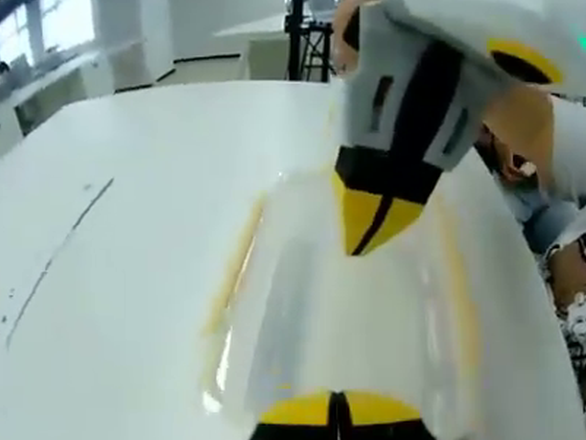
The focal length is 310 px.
**From where this photo was taken, how far away is the point at <284, 323>, in cm? A rough figure will do.**
The point at <284, 323> sits about 23 cm away.

**Which one's nearer, the point at <110, 85> or the point at <522, 28>?**
The point at <522, 28> is closer.

**what is distance of the point at <225, 25> to the camera
Answer in cm. A rough figure will do.**
Around 393 cm.

**Give me the depth of the point at <288, 256>. Answer in cm. A rough figure will do.**
Its depth is about 28 cm.

**Camera-to-point at <75, 233> range, in cm? A rough figure will do.**
It's 32 cm away.

